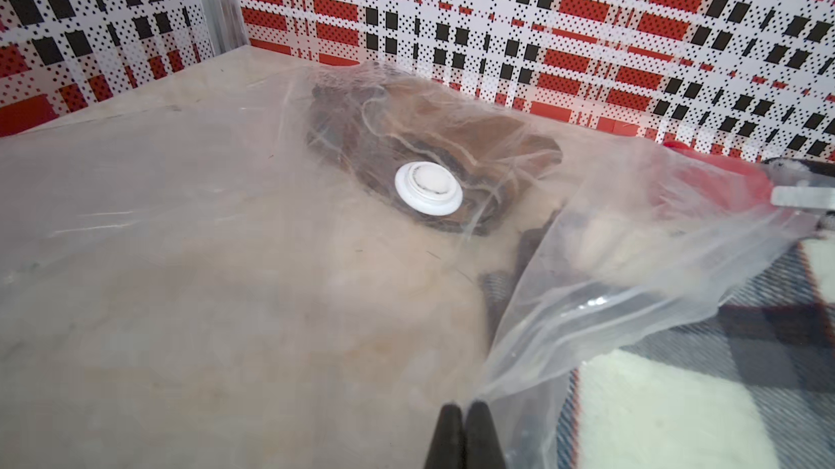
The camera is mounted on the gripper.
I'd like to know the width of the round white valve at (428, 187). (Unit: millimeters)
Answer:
66 mm
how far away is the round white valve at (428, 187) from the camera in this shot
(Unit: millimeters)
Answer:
304 mm
